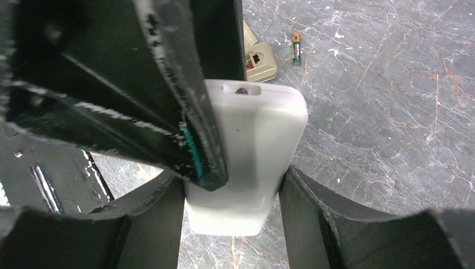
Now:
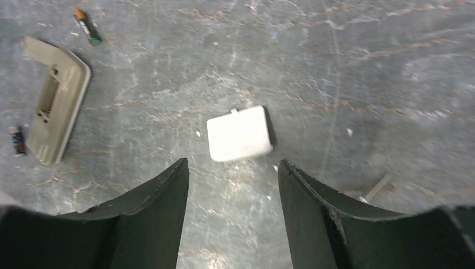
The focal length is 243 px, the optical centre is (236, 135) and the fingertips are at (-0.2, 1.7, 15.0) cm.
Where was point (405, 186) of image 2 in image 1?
out of view
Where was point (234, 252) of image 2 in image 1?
out of view
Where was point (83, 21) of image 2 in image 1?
[297, 44]
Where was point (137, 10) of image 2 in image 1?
[344, 73]
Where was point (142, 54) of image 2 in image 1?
[329, 100]
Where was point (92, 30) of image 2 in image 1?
[299, 54]
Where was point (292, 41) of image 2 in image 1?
[441, 176]
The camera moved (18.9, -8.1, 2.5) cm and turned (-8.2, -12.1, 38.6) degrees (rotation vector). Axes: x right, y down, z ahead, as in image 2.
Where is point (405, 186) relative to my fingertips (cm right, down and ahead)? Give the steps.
In image 1: out of view, so can't triangulate
Estimated depth ~ 14.9 cm
Right of the camera ~ 10.5 cm
Down from the camera ~ 3.2 cm
Offset = (right, down, depth) - fingertips = (10.5, 3.2, 14.9) - (-0.2, 1.7, 15.0) = (10.7, 1.5, -0.1) cm
Would the fingertips close on that exact spot? no
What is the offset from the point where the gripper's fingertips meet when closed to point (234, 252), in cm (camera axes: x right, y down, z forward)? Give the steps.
In image 1: out of view, so can't triangulate
Estimated depth ~ 20.3 cm
Right of the camera = (x - centre x) * depth / focal length = (234 - 236) * 20.3 / 243 = -0.2 cm
Down from the camera = (y - centre y) * depth / focal length = (252 - 135) * 20.3 / 243 = 9.8 cm
Offset = (right, down, depth) - fingertips = (-0.2, 9.8, 20.3) - (-0.2, 1.7, 15.0) = (0.0, 8.1, 5.3) cm
Would the fingertips close on that exact spot? no
